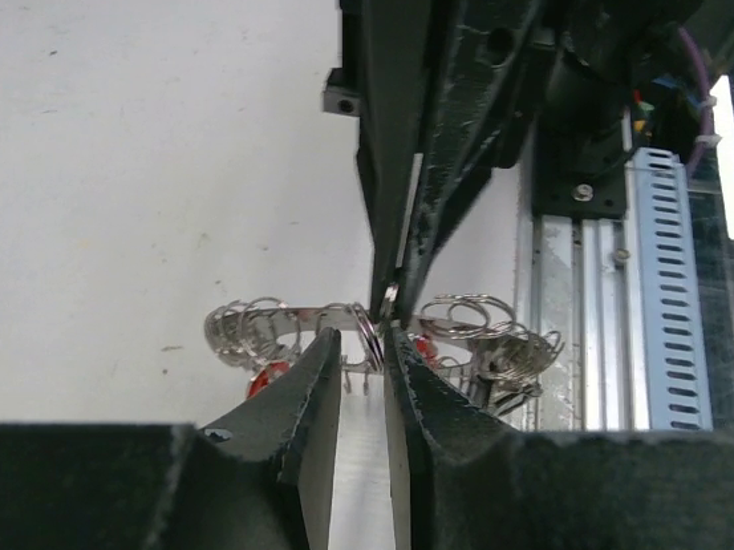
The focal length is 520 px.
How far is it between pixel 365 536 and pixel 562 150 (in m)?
0.313

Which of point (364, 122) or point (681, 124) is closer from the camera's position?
point (364, 122)

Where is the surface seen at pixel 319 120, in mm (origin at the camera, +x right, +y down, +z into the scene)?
(-41, -132, 443)

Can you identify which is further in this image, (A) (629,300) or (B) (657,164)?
(B) (657,164)

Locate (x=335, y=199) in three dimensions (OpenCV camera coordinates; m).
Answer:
(-0.025, -0.059, 0.408)

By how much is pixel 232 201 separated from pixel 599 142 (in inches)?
11.55

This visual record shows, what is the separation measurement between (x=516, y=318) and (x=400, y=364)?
271 millimetres

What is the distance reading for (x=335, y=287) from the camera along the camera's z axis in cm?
37.7

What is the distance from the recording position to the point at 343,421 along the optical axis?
1.105 feet

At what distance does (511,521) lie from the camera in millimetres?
34

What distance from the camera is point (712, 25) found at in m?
0.579

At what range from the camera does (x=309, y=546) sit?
0.067 m

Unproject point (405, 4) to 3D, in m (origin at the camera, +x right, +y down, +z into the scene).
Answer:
(0.010, -0.071, 0.135)

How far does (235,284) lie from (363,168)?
216mm

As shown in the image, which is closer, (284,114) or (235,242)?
(235,242)

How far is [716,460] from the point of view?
0.033 m

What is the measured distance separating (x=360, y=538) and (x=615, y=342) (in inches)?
8.35

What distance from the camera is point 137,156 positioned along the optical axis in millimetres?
434

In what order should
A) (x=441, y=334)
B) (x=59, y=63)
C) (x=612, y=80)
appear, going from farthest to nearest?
(x=59, y=63), (x=612, y=80), (x=441, y=334)

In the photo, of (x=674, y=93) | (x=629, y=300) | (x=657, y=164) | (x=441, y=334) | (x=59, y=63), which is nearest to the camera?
(x=441, y=334)

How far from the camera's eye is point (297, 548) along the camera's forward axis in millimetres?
66

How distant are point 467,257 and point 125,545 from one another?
14.43 inches

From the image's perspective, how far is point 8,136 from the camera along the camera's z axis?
0.450 metres
